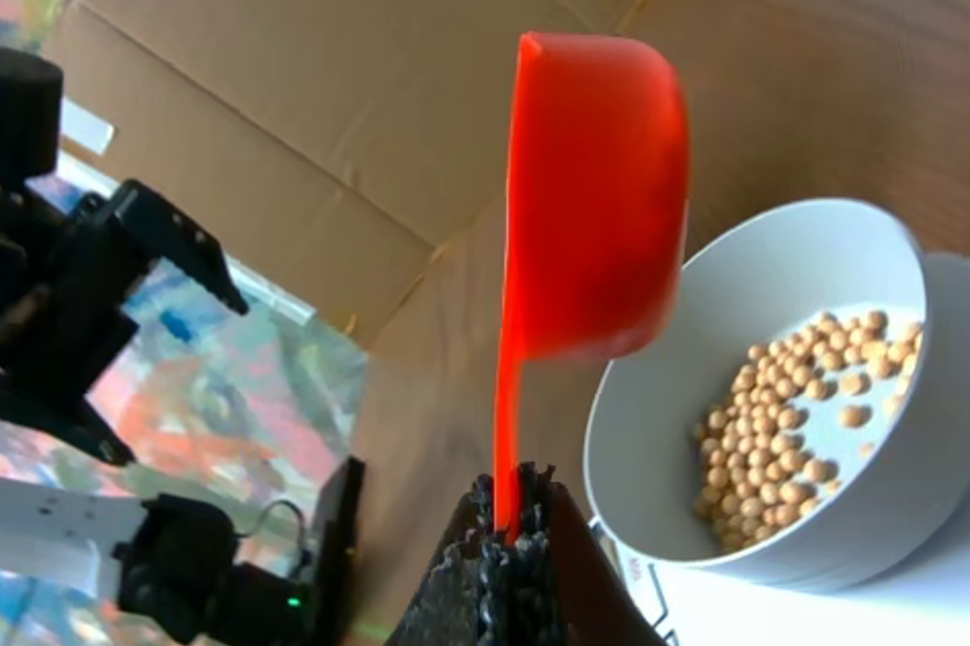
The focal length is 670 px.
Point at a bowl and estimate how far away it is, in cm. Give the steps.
Location: (823, 255)
Edge pixels: (753, 582), (835, 199)
Apparent size = √((835 - 753)² + (582 - 199)²) = 392 px
Real size ≈ 11.1 cm
Depth = focal length · real size / apparent size = 670 · 11.1 / 392 = 19.0 cm
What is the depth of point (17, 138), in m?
0.35
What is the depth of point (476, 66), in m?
0.92
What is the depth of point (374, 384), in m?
0.93
